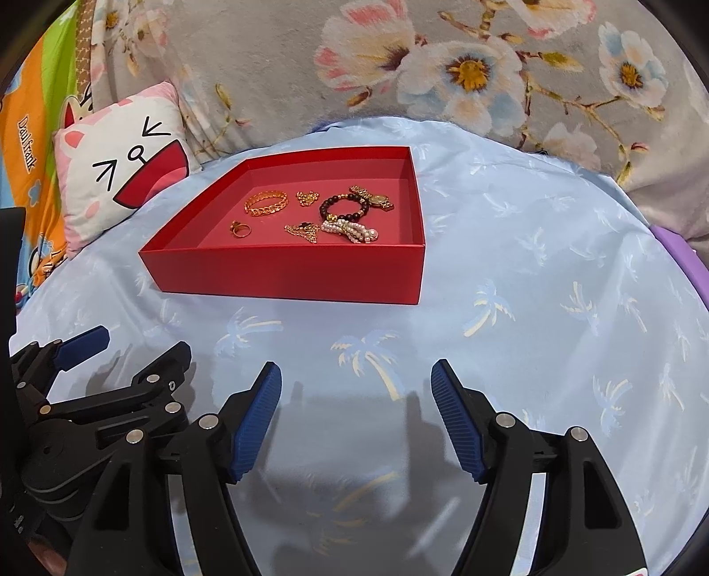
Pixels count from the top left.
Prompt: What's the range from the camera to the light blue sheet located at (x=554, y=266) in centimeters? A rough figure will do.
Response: 21 cm.

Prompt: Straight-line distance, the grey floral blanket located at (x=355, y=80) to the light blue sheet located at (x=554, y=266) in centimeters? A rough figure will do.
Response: 43 cm.

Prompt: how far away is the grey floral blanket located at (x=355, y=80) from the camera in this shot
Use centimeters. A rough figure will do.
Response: 37 cm.

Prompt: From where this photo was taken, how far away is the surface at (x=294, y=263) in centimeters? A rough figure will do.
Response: 18 cm.

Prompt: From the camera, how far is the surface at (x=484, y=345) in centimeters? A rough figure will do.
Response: 16 cm.

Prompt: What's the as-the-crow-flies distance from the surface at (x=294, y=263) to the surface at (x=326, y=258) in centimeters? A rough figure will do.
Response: 2 cm.

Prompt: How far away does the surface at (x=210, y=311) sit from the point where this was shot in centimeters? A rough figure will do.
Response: 20 cm.

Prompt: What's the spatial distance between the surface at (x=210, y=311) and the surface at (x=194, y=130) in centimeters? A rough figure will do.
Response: 61 cm.

